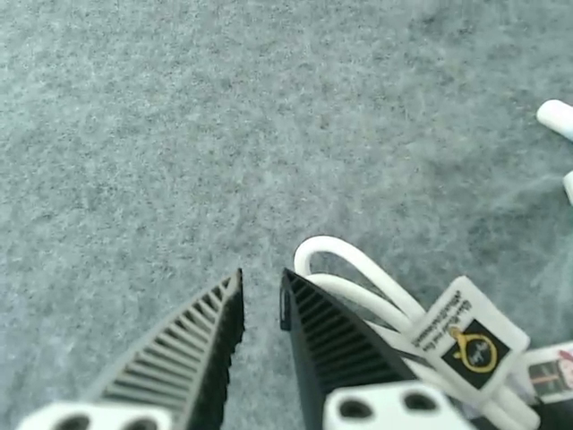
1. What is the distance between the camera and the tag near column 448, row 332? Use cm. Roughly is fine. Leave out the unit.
14
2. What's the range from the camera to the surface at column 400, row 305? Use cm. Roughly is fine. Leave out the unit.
14
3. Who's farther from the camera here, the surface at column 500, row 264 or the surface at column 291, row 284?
surface at column 500, row 264
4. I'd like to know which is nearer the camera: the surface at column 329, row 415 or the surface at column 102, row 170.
surface at column 329, row 415
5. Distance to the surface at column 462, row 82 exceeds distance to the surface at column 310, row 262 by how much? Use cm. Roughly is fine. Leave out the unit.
3
